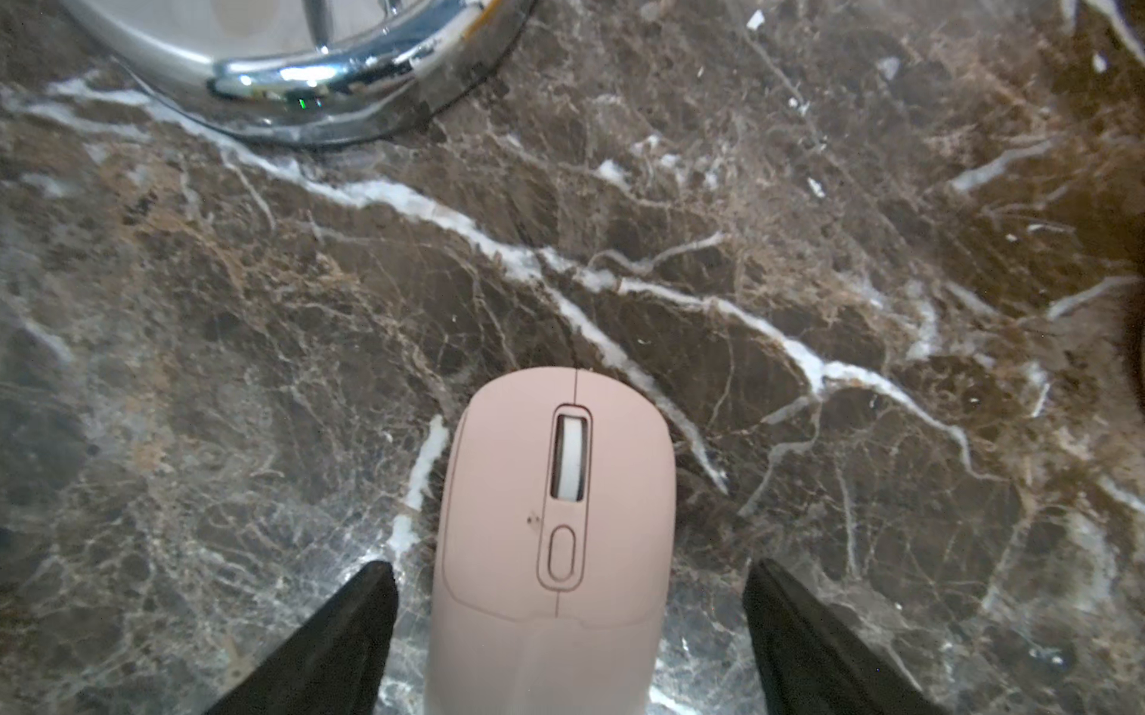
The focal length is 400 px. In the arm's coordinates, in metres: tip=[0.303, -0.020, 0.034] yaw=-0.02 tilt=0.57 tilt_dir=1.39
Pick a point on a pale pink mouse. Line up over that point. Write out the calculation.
Pale pink mouse: pixel (558, 526)
Spot straight below the gripper: (567, 583)
Error right in the picture ≈ -0.003 m
Error up in the picture ≈ 0.014 m
Picture right, in the arm's axes = (cos(yaw), sin(yaw)) = (cos(-0.02), sin(-0.02)) = (1.000, -0.020)
Picture up, in the arm's axes = (-sin(yaw), cos(yaw)) = (0.020, 1.000)
Move = error right × picture right + error up × picture up = -0.003 × (1.000, -0.020) + 0.014 × (0.020, 1.000) = (-0.003, 0.014) m
New position = tip + move = (0.303, -0.020) + (-0.003, 0.014) = (0.300, -0.006) m
Distance to move = √((-0.003)² + 0.014²) = 0.014 m
Already lined up (within 0.02 m)? 0.014 < 0.02, so yes
